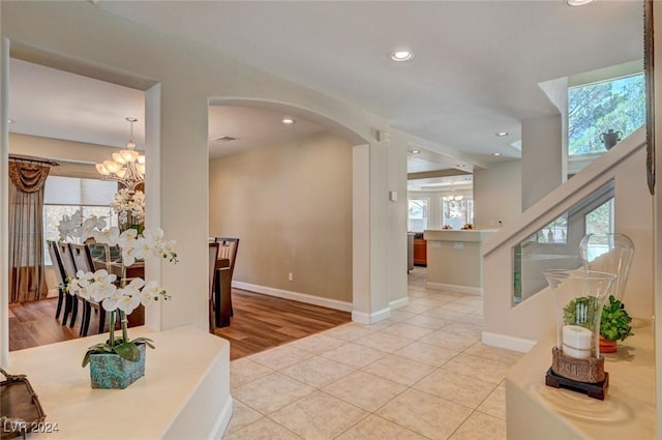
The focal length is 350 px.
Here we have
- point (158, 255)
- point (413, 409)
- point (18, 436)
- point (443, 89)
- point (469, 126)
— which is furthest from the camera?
point (469, 126)

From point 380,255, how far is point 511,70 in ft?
7.84

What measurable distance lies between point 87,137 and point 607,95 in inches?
311

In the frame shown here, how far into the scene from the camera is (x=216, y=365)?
198cm

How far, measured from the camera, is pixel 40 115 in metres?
4.31

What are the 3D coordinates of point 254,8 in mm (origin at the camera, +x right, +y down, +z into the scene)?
(-462, -1282, 2146)

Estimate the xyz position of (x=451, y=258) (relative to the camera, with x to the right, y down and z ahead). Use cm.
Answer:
(211, 67, 619)

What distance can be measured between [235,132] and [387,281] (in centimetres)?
301

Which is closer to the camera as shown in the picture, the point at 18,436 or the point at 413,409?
the point at 18,436

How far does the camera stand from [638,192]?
105 inches

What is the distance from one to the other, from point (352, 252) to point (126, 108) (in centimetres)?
323

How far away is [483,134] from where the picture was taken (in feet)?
17.5

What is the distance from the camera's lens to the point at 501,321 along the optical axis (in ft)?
11.3

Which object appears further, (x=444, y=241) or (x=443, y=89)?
(x=444, y=241)

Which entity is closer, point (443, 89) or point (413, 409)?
point (413, 409)

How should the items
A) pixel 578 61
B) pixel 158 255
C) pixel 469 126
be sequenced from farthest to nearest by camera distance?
pixel 469 126 > pixel 578 61 > pixel 158 255

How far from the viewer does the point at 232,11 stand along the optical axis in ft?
7.16

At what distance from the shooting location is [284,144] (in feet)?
18.7

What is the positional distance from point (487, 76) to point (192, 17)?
2460mm

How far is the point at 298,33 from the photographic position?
8.00ft

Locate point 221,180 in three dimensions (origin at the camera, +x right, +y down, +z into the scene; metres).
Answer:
(-2.12, -0.76, 6.86)

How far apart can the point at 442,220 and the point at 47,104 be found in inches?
452

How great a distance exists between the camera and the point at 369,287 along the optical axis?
4.22 m
